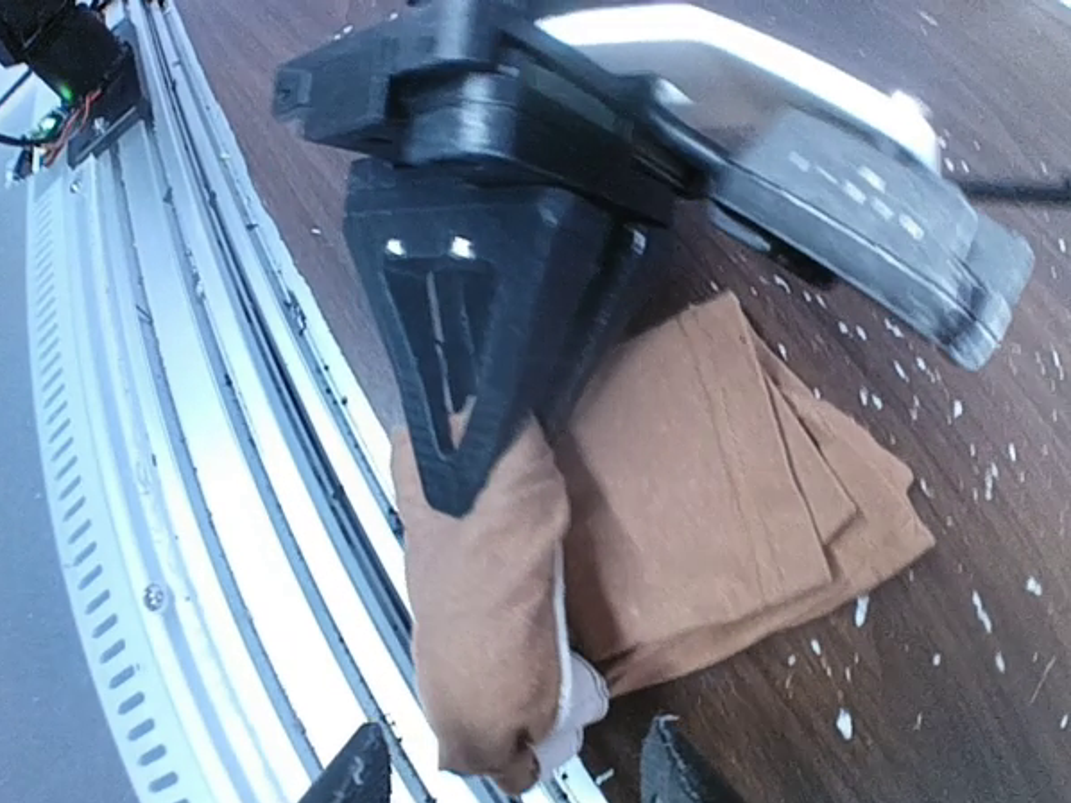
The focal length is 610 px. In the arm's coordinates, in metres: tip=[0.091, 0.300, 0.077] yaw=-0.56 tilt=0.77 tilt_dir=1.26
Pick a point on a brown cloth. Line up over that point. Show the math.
Brown cloth: at (735, 509)
Spot straight below the gripper: (551, 724)
Gap right in the picture ~ 0.045 m
Gap up in the picture ~ 0.048 m
Picture right, in the arm's axes = (cos(yaw), sin(yaw)) = (cos(-0.56), sin(-0.56)) = (0.847, -0.531)
Picture up, in the arm's axes = (-sin(yaw), cos(yaw)) = (0.531, 0.847)
Move = gap right * picture right + gap up * picture up = 0.045 * (0.847, -0.531) + 0.048 * (0.531, 0.847) = (0.064, 0.017) m
New position = tip + move = (0.091, 0.300) + (0.064, 0.017) = (0.155, 0.317) m
Distance to move = sqrt(0.064**2 + 0.017**2) = 0.066 m
Lined up before the move (within 0.02 m)? 0.066 >= 0.02, so no
